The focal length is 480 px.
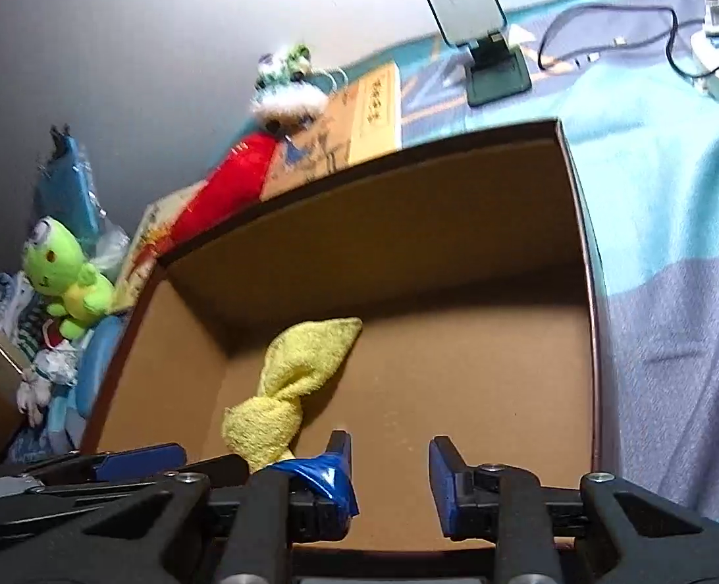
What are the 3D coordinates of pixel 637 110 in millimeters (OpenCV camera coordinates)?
(221, -151, 332)

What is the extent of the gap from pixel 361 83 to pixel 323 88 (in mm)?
58

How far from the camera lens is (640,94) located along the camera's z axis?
340 mm

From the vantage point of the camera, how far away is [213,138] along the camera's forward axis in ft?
2.404

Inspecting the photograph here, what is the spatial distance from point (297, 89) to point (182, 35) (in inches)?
7.74

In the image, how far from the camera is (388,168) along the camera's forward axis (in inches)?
11.23

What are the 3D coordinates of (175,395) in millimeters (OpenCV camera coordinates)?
(-150, 81, 372)

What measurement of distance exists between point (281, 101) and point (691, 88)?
1.551 ft

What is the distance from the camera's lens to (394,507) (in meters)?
0.244

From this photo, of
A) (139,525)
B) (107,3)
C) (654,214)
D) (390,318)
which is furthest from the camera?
(107,3)

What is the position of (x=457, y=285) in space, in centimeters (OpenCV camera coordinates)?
(6.8, -0.5, 33.6)

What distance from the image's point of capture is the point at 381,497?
0.252m

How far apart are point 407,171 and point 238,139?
50.0cm

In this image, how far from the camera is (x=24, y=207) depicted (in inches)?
34.32

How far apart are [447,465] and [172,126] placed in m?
0.752

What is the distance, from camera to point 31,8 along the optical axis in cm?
53.7

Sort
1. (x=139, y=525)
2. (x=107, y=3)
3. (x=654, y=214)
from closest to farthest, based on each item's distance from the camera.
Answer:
1. (x=139, y=525)
2. (x=654, y=214)
3. (x=107, y=3)

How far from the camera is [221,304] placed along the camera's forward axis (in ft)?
1.356

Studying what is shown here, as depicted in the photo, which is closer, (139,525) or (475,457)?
(139,525)

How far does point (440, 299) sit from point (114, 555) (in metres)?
0.297

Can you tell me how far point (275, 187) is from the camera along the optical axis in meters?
0.565

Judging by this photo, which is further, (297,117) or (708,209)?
(297,117)

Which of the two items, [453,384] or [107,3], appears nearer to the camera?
[453,384]
